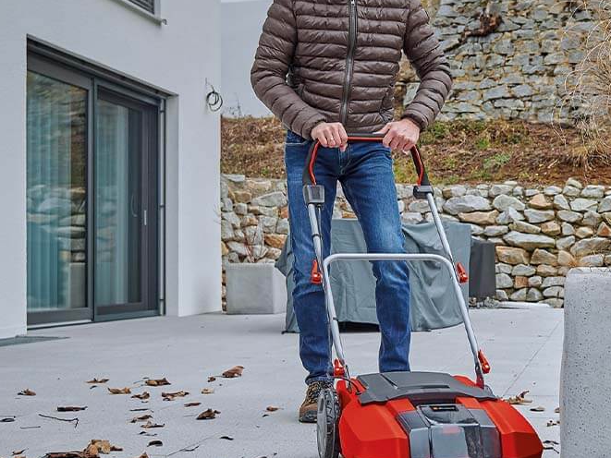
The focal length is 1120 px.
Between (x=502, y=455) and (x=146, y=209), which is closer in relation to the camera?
(x=502, y=455)

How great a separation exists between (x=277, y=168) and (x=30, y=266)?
7.94 metres

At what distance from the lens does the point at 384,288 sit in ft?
13.2

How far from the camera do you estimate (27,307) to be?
9283 millimetres

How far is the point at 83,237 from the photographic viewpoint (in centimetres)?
1031

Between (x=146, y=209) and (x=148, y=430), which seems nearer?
(x=148, y=430)

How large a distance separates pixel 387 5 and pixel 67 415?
2062mm

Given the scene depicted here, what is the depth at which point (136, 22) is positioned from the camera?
36.8 ft

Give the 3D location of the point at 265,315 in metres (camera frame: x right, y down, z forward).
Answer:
(-0.43, 0.94, 12.19)

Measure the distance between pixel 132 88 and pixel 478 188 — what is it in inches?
251

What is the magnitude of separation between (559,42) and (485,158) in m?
2.34

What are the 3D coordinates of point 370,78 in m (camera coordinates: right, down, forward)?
(0.23, -0.55, 4.06)

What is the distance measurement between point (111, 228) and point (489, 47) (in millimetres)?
9365

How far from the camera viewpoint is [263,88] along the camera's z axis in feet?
13.3

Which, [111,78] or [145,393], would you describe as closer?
[145,393]

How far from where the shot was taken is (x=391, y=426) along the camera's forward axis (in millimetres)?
2912

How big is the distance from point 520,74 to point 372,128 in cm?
1460

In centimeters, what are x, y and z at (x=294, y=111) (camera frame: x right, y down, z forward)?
(-4, -41, 391)

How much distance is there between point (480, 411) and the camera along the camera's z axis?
298 cm

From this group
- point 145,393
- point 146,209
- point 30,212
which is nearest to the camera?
point 145,393

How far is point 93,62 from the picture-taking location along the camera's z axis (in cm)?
1025

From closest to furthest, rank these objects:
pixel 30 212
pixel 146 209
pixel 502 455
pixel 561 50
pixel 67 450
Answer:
pixel 502 455 → pixel 67 450 → pixel 30 212 → pixel 146 209 → pixel 561 50

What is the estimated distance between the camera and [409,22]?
4157mm
